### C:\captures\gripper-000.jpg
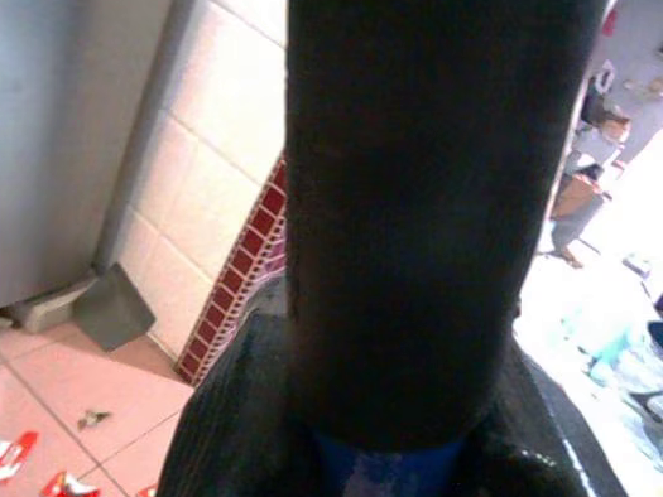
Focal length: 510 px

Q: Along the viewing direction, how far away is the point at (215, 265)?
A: 105.5 cm
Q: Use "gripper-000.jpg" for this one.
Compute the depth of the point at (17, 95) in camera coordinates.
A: 75.3 cm
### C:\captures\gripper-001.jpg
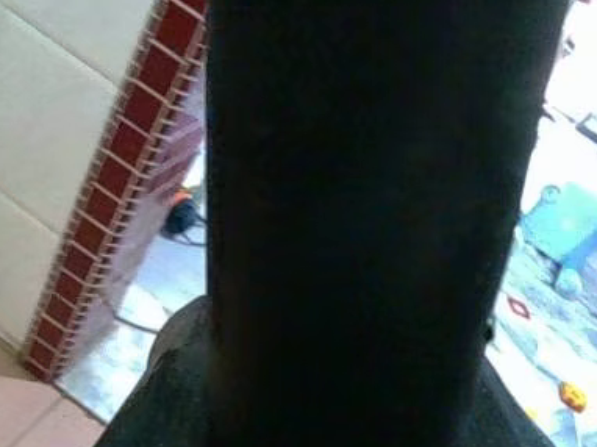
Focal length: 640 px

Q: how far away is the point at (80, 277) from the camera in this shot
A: 84.4 cm
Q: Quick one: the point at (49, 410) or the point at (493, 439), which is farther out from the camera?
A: the point at (49, 410)
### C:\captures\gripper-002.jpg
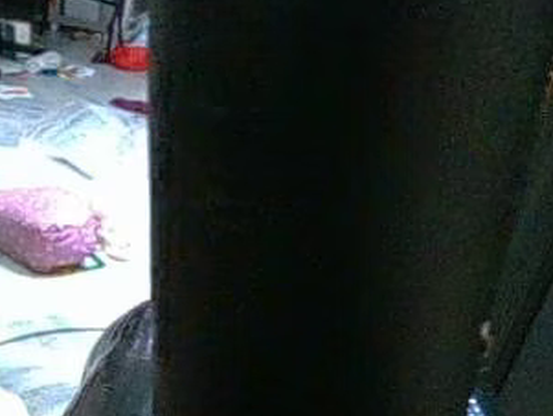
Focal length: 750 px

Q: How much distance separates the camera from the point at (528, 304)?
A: 110.0 cm
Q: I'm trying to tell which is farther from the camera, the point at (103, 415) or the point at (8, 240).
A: the point at (8, 240)
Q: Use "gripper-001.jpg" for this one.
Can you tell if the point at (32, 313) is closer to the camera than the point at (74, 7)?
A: no
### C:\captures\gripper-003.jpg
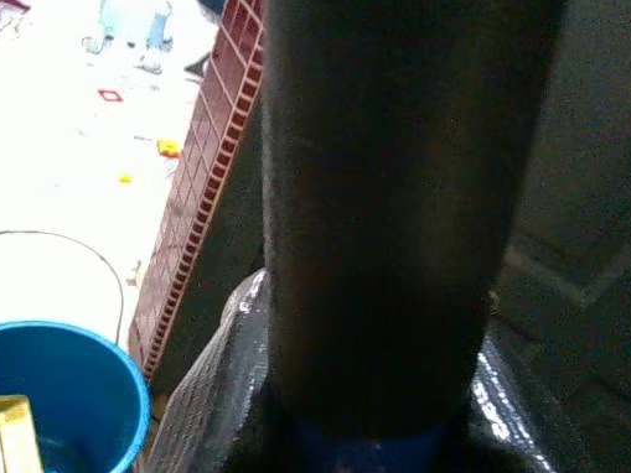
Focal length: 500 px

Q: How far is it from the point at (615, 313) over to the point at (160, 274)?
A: 66.4 cm
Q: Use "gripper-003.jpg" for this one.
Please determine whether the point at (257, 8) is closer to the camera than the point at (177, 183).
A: yes
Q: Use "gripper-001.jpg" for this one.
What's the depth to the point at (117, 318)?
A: 112.4 cm
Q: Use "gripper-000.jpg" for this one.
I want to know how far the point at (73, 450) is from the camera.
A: 90.3 cm
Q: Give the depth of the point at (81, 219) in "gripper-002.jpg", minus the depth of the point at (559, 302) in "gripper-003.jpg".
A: 105.5 cm
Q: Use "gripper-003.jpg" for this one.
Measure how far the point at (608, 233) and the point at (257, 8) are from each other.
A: 45.8 cm
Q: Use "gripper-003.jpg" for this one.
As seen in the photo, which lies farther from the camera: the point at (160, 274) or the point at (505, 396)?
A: the point at (160, 274)
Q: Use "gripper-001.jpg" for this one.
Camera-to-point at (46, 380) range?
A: 93.9 cm
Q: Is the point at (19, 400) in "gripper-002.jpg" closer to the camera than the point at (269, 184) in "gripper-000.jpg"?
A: no
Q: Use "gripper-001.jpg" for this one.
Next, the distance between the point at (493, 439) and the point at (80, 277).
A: 84.4 cm
